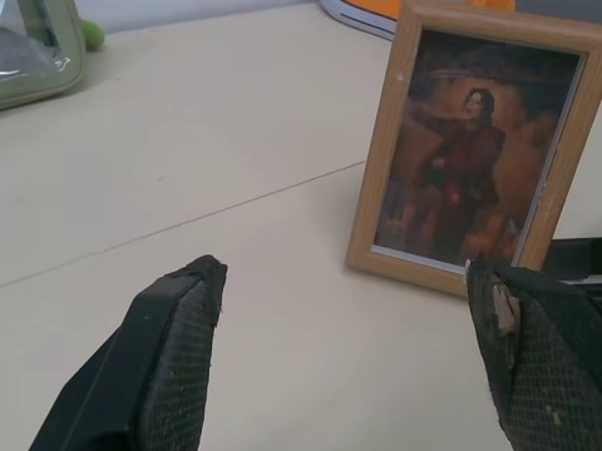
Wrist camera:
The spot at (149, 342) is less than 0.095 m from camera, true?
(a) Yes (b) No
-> a
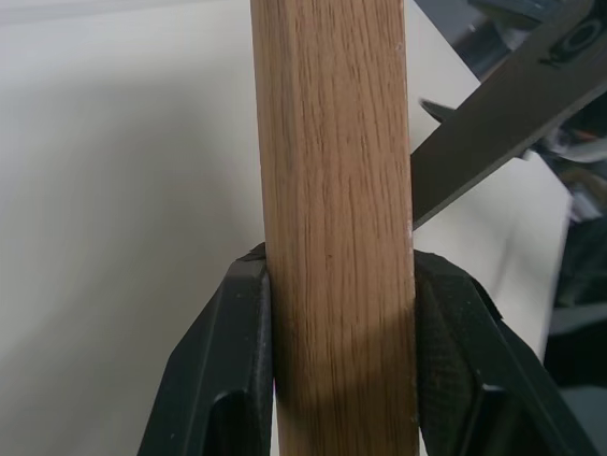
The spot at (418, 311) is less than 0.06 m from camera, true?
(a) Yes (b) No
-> b
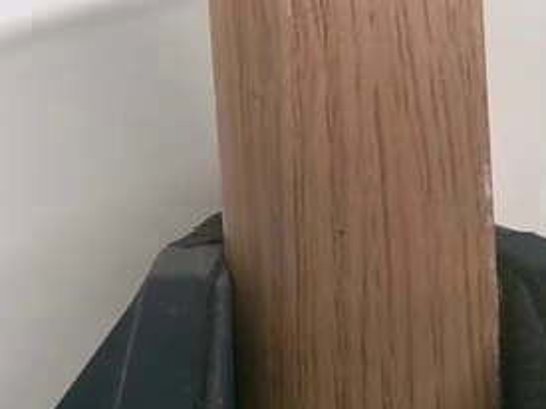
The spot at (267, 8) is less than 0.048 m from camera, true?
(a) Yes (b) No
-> b
